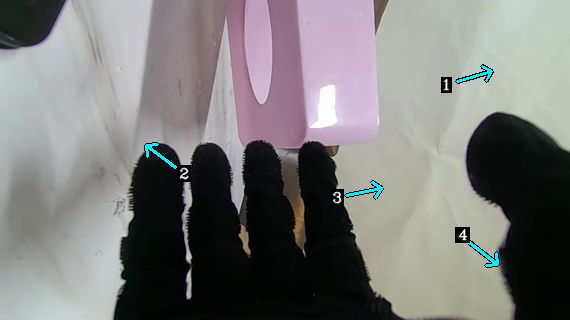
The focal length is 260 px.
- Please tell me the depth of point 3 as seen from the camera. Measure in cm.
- Around 55.5 centimeters.
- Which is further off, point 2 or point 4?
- Point 4 sits farther back.
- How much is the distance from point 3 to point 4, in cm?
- Approximately 26.8 centimeters.
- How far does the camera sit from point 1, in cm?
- Around 50.3 centimeters.
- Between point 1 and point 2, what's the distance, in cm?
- That's roughly 60.5 centimeters.
